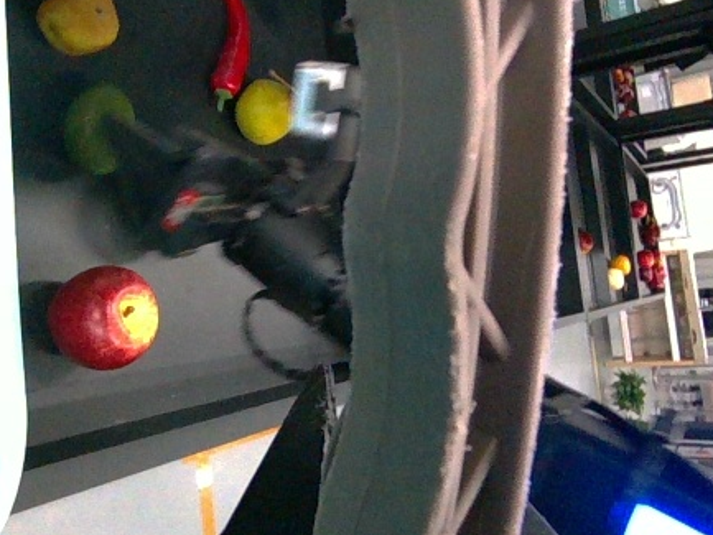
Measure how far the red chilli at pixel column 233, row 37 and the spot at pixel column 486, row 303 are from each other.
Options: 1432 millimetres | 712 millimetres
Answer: 712 millimetres
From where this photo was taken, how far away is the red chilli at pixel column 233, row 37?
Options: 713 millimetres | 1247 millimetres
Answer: 713 millimetres
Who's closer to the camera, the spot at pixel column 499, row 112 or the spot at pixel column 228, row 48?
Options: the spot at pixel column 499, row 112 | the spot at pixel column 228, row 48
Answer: the spot at pixel column 499, row 112
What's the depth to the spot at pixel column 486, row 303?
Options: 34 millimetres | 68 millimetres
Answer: 68 millimetres
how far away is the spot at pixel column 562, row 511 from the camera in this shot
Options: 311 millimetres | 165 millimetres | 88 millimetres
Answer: 311 millimetres
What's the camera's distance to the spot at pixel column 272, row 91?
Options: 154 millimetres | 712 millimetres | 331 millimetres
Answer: 712 millimetres
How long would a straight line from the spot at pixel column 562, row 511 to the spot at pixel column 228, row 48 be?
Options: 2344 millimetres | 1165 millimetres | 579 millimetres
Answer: 579 millimetres
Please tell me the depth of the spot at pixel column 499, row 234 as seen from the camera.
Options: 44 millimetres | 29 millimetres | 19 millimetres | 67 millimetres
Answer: 67 millimetres
